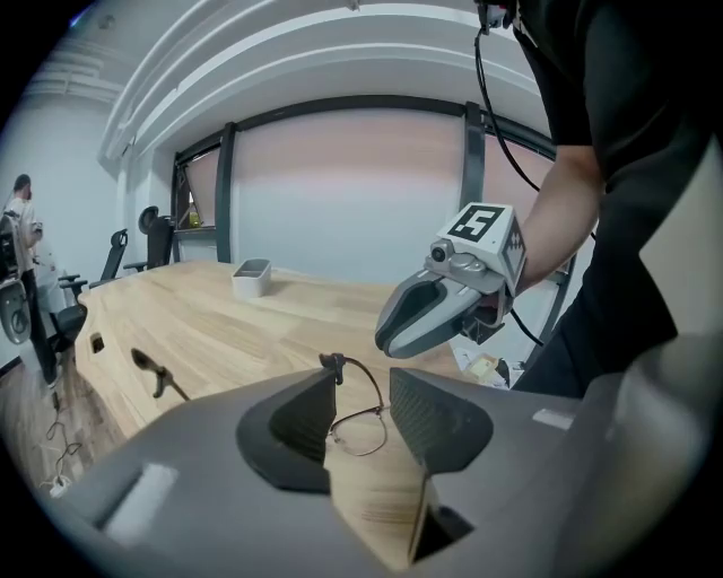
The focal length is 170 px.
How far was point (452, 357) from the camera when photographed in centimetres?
28.9

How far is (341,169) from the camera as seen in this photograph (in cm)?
93.1

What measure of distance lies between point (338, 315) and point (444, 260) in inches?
11.68

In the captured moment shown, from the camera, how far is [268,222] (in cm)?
113.2

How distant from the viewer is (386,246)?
102.3cm

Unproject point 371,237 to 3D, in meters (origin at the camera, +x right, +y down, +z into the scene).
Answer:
(0.064, -0.307, 1.024)

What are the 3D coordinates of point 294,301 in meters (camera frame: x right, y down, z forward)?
(-0.187, 0.042, 0.461)

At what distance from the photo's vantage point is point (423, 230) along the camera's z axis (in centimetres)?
95.5

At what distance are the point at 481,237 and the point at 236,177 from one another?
1.70 metres

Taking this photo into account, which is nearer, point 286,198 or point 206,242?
point 286,198

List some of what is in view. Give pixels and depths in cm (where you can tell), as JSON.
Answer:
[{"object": "small white tray", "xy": [252, 277]}, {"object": "lens", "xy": [358, 432], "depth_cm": 15.8}]

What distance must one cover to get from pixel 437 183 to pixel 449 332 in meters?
1.02

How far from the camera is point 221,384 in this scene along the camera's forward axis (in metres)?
0.18

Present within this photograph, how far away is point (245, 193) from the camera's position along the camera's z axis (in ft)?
3.60

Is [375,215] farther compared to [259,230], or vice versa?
[259,230]

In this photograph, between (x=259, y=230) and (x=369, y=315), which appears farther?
(x=259, y=230)

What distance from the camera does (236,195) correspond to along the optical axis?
3.667ft

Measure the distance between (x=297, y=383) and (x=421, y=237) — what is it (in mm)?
1032
